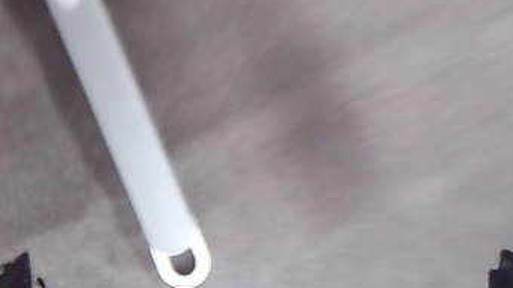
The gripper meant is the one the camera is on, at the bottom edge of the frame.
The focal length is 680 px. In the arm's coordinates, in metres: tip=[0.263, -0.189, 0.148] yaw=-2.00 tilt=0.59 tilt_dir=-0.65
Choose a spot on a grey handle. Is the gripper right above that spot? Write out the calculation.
Grey handle: pixel (107, 100)
Going straight down, the gripper lands at: (213, 284)
Gap right in the image ≈ -0.042 m
Gap up in the image ≈ 0.069 m
Image right, in the arm's axes = (cos(yaw), sin(yaw)) = (cos(-2.00), sin(-2.00)) = (-0.416, -0.909)
Image up, in the arm's axes = (-sin(yaw), cos(yaw)) = (0.909, -0.416)
Move = gap right × image right + gap up × image up = -0.042 × (-0.416, -0.909) + 0.069 × (0.909, -0.416) = (0.080, 0.009) m
New position = tip + move = (0.263, -0.189) + (0.080, 0.009) = (0.343, -0.180) m
Distance to move = √(0.080² + 0.009²) = 0.081 m
Lined up (within 0.02 m)? 0.081 ≥ 0.02, so no
